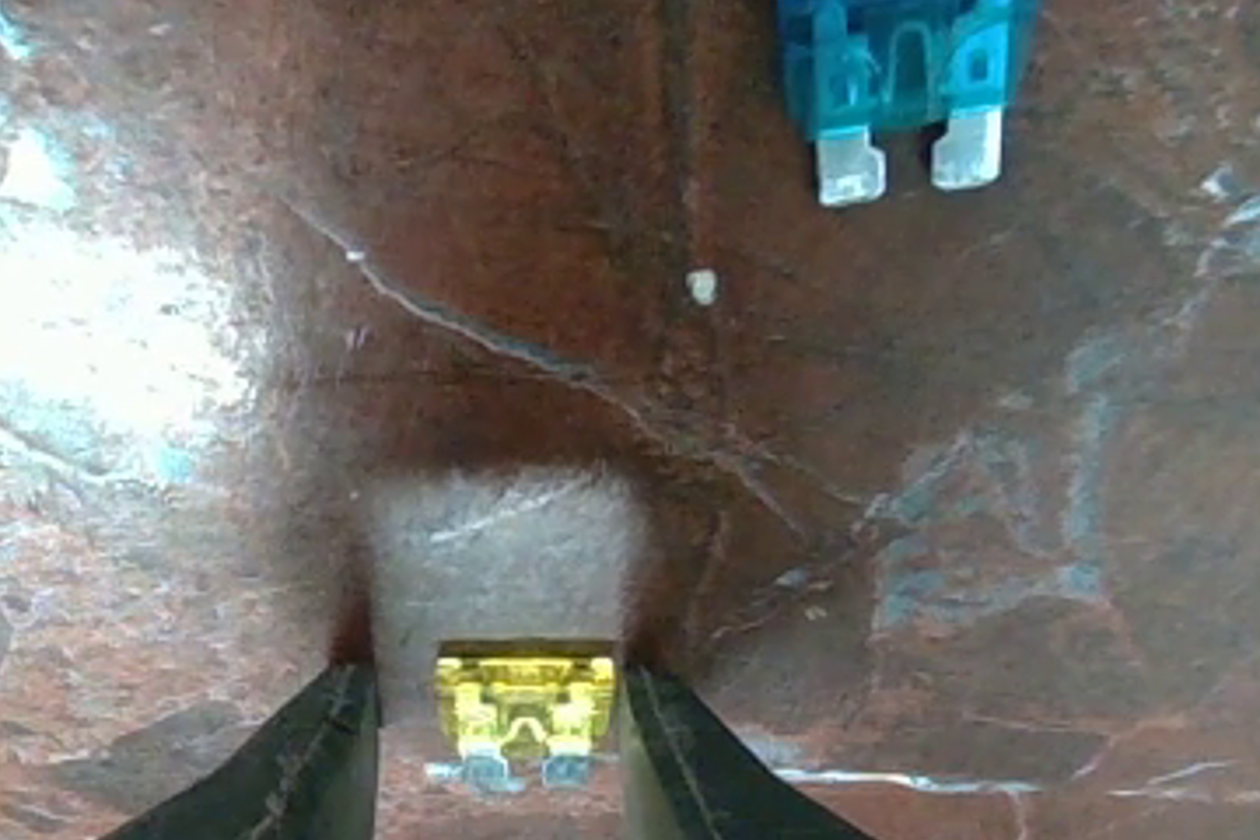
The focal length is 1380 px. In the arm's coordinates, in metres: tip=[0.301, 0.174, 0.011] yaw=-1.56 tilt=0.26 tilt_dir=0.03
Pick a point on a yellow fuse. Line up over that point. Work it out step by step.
Yellow fuse: pixel (533, 701)
Where the gripper would land: (453, 688)
Gap right in the image ≈ 0.009 m
Gap up in the image ≈ 0.001 m
Image right, in the arm's axes = (cos(yaw), sin(yaw)) = (cos(-1.56), sin(-1.56)) = (0.011, -1.000)
Image up, in the arm's axes = (-sin(yaw), cos(yaw)) = (1.000, 0.011)
Move = gap right × image right + gap up × image up = 0.009 × (0.011, -1.000) + 0.001 × (1.000, 0.011) = (0.001, -0.009) m
New position = tip + move = (0.301, 0.174) + (0.001, -0.009) = (0.302, 0.165) m
Distance to move = √(0.001² + (-0.009)²) = 0.009 m
Lined up before the move (within 0.02 m)? 0.009 < 0.02, so yes
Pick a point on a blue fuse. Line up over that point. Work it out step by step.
Blue fuse: pixel (911, 40)
Where the gripper would land: (453, 688)
Gap right in the image ≈ 0.037 m
Gap up in the image ≈ 0.071 m
Image right, in the arm's axes = (cos(yaw), sin(yaw)) = (cos(-1.56), sin(-1.56)) = (0.011, -1.000)
Image up, in the arm's axes = (-sin(yaw), cos(yaw)) = (1.000, 0.011)
Move = gap right × image right + gap up × image up = 0.037 × (0.011, -1.000) + 0.071 × (1.000, 0.011) = (0.071, -0.036) m
New position = tip + move = (0.301, 0.174) + (0.071, -0.036) = (0.372, 0.138) m
Distance to move = √(0.071² + (-0.036)²) = 0.080 m
Lined up before the move (within 0.02 m)? 0.080 ≥ 0.02, so no
